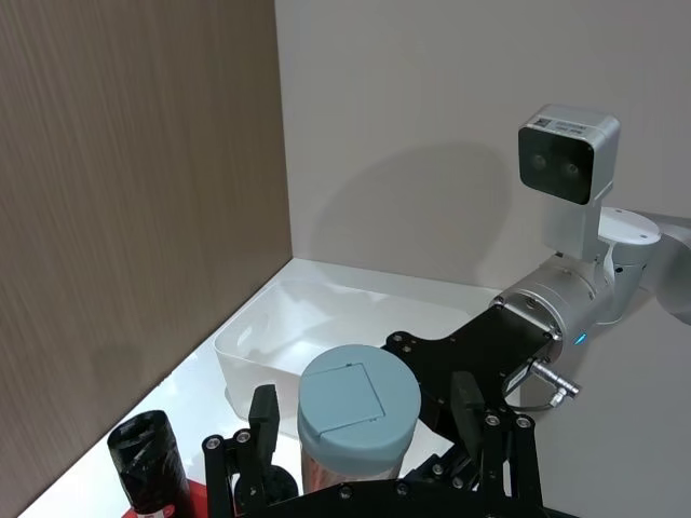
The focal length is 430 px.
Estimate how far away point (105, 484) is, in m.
0.483
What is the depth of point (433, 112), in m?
0.753
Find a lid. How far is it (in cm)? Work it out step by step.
Pixel: (358, 405)
Endpoints: (298, 410), (419, 410)
Span in pixels = 419 - 298 = 121 px
True span ≈ 4.7 cm
Depth = focal length × true span / span in pixels = 430 × 4.7 / 121 = 16.7 cm
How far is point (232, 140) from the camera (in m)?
0.710
